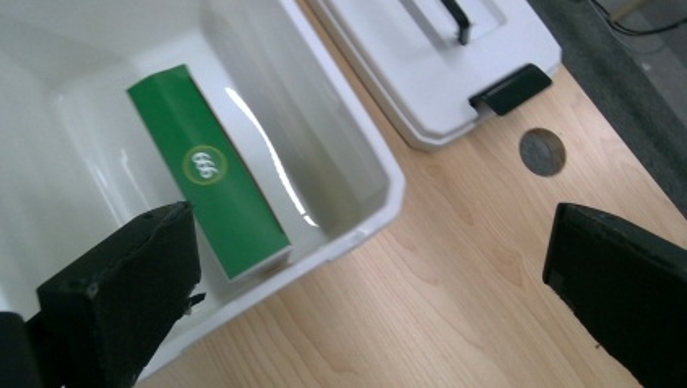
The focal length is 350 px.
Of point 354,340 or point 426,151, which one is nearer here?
point 354,340

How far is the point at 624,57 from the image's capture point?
1.158 m

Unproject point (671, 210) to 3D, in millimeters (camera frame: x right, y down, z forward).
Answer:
(320, 16, 343)

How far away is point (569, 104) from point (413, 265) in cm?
23.2

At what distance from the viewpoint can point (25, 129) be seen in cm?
24.6

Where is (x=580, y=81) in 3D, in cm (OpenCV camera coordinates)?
(75.3, -35.6, 111.4)

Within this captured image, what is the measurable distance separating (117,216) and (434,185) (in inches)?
10.12

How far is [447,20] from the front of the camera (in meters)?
0.316

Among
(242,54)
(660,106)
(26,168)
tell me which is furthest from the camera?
(660,106)

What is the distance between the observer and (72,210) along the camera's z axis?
0.849ft

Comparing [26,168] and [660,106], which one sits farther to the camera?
[660,106]

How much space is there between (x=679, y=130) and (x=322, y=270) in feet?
4.622

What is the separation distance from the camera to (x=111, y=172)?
0.896 feet

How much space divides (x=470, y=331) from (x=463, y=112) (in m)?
0.183

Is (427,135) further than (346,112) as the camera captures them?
Yes

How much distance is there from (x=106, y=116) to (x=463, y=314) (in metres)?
0.333

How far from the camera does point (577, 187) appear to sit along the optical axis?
333 millimetres

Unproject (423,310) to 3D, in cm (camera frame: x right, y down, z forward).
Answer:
(6.5, 9.5, 28.7)

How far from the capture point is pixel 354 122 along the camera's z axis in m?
0.176

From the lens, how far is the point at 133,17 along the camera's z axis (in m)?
0.268

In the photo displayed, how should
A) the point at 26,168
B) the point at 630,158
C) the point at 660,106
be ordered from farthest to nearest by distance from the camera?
the point at 660,106 → the point at 630,158 → the point at 26,168

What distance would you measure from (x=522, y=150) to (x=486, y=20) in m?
0.126

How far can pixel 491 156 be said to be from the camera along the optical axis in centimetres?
32.6
